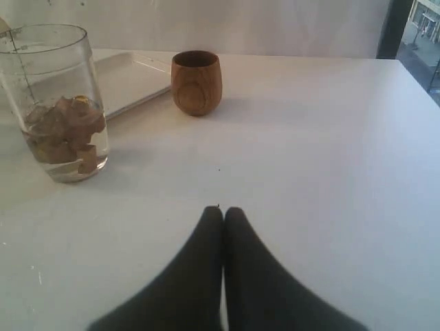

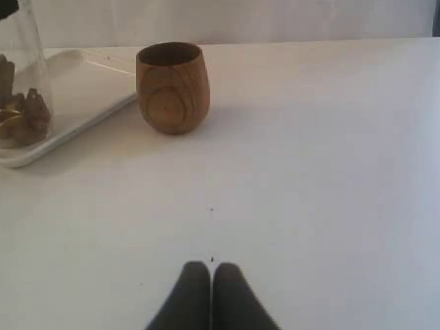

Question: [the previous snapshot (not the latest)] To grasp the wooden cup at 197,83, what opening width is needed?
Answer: 7.2 cm.

